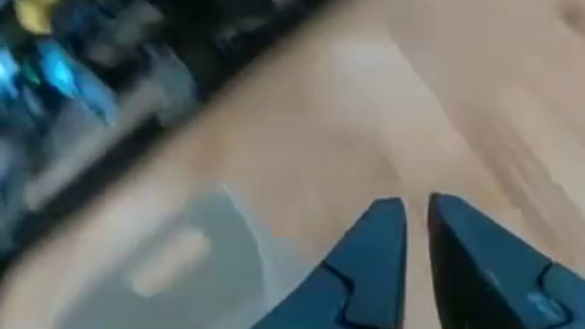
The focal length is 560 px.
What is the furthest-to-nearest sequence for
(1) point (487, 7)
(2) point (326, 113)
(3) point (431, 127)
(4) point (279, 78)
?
(4) point (279, 78), (2) point (326, 113), (1) point (487, 7), (3) point (431, 127)

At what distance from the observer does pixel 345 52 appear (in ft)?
1.663

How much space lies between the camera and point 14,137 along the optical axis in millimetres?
4188

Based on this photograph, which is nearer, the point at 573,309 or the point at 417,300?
the point at 573,309

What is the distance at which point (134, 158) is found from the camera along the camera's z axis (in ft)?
2.192

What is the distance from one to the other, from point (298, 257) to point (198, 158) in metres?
0.232

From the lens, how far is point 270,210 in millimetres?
434

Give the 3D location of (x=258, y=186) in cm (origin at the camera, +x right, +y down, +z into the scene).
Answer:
(-2.6, 1.7, 46.7)

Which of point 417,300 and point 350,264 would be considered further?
point 417,300

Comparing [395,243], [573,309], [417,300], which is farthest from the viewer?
[417,300]

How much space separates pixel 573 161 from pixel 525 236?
0.153ft

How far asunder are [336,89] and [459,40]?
0.119 metres

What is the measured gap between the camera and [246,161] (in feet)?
1.660

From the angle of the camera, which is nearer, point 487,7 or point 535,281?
point 535,281

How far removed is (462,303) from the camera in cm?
8.4

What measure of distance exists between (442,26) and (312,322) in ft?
1.316

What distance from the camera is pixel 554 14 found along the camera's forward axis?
344mm

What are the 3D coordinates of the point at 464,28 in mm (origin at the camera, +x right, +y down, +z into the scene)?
(130, -102, 404)

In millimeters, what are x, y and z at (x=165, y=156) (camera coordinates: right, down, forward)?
(-138, -10, 642)

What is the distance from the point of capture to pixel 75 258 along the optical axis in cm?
62.6

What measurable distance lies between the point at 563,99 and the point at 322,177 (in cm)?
17.8

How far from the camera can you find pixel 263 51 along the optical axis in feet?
2.023

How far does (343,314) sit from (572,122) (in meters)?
0.269
